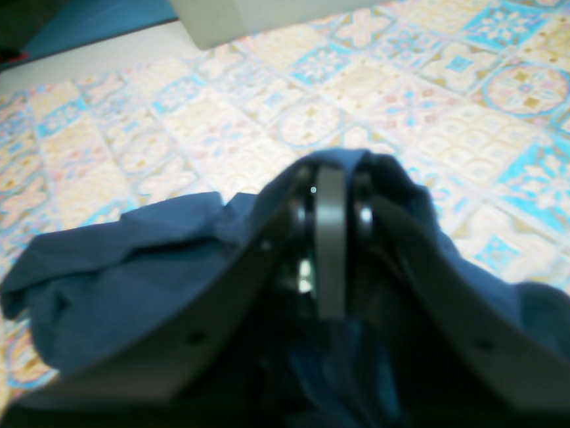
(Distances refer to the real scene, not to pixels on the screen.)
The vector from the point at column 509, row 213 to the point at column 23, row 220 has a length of 597mm.
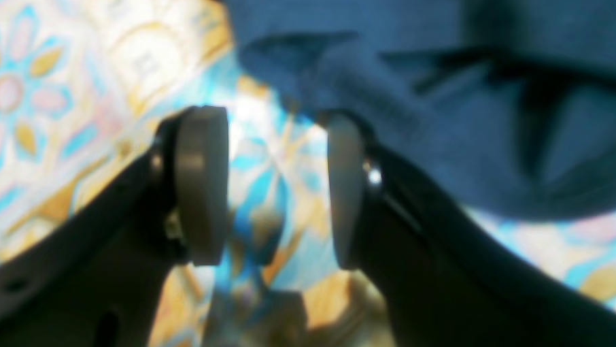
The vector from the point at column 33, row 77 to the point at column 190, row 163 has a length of 116mm.
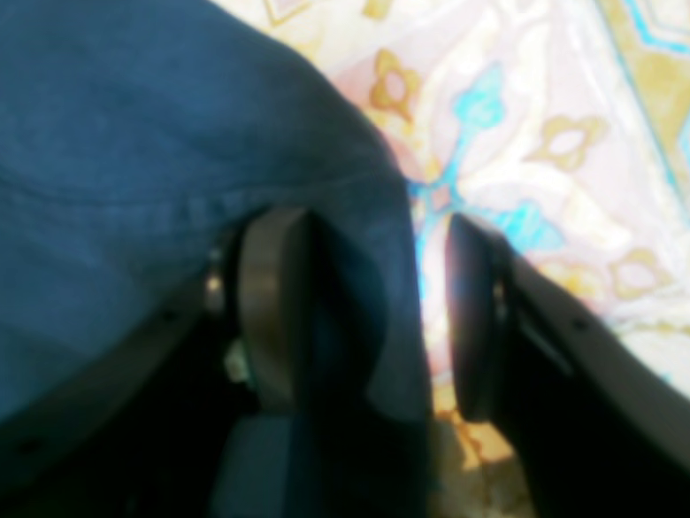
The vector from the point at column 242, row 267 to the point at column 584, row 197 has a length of 79mm.
